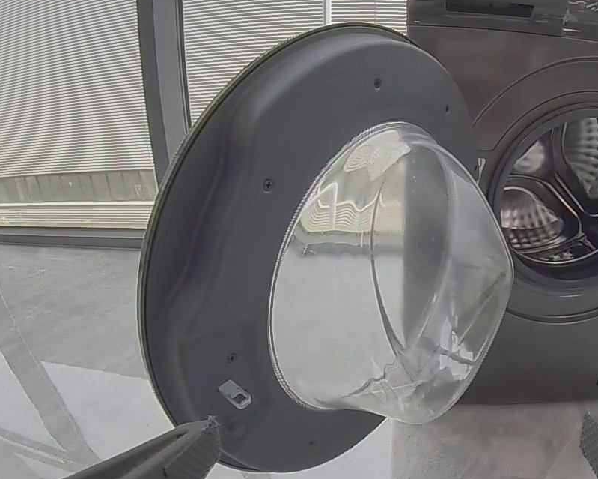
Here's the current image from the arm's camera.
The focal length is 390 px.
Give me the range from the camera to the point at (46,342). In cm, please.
Estimated at 107.8 cm.
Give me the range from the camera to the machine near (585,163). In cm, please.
Estimated at 51.7 cm.
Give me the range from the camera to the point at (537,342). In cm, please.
Estimated at 61.5 cm.
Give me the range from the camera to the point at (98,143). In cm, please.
Estimated at 152.9 cm.
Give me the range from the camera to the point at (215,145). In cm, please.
Estimated at 24.3 cm.
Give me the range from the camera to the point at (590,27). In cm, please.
Estimated at 38.3 cm.
